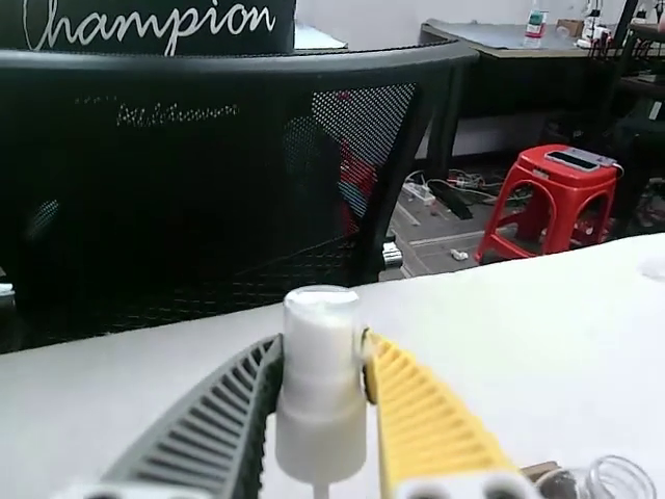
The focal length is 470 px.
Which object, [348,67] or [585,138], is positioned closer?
[348,67]

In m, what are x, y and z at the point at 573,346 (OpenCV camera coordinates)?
(0.185, 0.074, 0.364)

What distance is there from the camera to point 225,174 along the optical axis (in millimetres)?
431

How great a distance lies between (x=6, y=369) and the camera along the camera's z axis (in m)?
0.308

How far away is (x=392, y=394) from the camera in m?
0.101

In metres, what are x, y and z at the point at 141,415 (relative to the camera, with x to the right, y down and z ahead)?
(-0.116, 0.099, 0.284)

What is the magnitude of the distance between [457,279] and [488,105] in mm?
1884

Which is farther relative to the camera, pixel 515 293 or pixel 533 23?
pixel 533 23

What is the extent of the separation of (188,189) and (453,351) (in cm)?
27.0

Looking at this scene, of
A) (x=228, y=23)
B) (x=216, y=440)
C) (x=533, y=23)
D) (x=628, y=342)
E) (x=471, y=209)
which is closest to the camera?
(x=216, y=440)

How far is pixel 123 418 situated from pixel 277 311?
132 millimetres

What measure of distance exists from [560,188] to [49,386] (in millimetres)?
1469

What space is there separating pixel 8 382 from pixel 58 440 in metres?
0.066

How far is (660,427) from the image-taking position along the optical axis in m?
0.302

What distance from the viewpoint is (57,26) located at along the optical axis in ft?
1.886

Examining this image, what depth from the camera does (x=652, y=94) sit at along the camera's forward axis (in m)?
1.565

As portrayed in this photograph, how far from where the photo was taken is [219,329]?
1.150 feet

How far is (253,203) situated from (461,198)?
68.04 inches

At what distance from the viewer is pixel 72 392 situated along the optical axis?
0.969 feet

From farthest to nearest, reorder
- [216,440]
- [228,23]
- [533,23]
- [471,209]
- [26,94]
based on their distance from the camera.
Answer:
[471,209], [533,23], [228,23], [26,94], [216,440]

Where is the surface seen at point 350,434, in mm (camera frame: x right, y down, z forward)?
(4, 47, 121)

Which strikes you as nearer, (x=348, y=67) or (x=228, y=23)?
(x=348, y=67)

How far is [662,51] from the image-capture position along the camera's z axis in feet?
5.435
